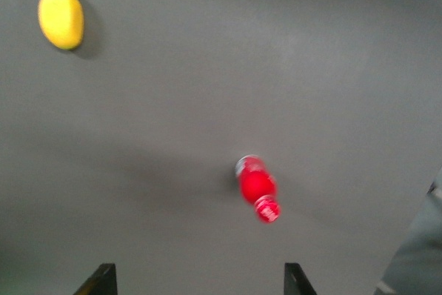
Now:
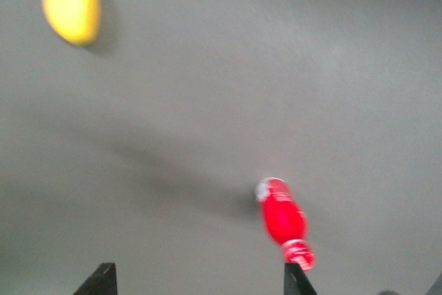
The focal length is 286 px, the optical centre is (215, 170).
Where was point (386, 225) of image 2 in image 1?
[355, 191]
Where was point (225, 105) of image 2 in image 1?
[200, 94]
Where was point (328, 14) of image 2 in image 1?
[282, 8]
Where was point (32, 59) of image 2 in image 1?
[27, 66]
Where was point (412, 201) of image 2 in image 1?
[375, 167]
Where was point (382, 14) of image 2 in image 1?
[328, 4]
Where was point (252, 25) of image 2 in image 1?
[217, 22]
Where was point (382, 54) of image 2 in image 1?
[332, 39]
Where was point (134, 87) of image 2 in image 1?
[119, 84]
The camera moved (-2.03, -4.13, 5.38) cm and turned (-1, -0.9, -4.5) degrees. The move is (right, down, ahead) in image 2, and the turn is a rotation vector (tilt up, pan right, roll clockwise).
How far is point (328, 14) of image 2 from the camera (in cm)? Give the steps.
In image 1: (282, 8)
Lens distortion: small
Without the rotation = (282, 8) rotated by (1, 0.9, 4.5) degrees = (300, 7)
Shift in x = 300 - 328 = -28 px
Pixels from centre = 300 - 215 = 85 px
Depth = (focal length * move right - pixels from centre * move ahead) / shift = (286 * (-2.03) - 85 * 5.38) / (-28) = (-580.58 - 457.3) / (-28) = -1037.88 / (-28) = 37.1 cm
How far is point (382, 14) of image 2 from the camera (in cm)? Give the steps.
In image 1: (328, 4)
Lens distortion: small
Without the rotation = (328, 4) rotated by (1, 0.9, 4.5) degrees = (348, 6)
Shift in x = 348 - 382 = -34 px
Pixels from centre = 348 - 215 = 133 px
Depth = (focal length * move right - pixels from centre * move ahead) / shift = (286 * (-2.03) - 133 * 5.38) / (-34) = (-580.58 - 715.54) / (-34) = -1296.12 / (-34) = 38.1 cm
